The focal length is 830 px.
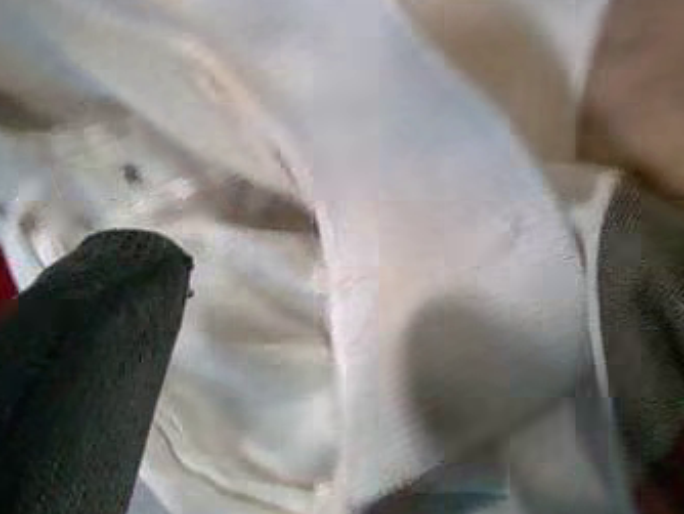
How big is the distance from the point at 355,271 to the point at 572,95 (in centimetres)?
4.4

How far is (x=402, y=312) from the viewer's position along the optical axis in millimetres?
122

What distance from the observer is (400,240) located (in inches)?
4.80

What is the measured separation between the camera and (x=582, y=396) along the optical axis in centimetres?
11.3

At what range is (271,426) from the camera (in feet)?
0.57

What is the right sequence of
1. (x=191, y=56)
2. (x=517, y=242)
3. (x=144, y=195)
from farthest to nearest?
(x=144, y=195) → (x=191, y=56) → (x=517, y=242)

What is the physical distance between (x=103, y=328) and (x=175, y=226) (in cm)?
8.0

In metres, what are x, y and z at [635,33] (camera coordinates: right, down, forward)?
(0.047, -0.035, 0.125)

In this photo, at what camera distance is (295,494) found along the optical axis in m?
0.17

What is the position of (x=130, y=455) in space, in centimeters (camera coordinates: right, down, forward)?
(-2.3, 2.1, 9.2)

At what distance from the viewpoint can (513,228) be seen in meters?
0.11

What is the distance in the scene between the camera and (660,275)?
0.10 meters

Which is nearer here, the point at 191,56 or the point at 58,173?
the point at 191,56

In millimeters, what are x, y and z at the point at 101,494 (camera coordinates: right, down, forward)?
(-23, 22, 83)

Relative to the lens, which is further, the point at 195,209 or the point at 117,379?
the point at 195,209

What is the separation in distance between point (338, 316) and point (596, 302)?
0.04 m

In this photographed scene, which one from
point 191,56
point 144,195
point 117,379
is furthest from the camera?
point 144,195

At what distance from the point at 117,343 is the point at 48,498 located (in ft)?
0.06

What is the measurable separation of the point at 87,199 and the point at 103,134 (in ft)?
0.05

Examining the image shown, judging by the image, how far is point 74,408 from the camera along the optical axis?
0.253 feet

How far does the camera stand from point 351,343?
0.13m

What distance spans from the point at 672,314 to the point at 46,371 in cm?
7.3
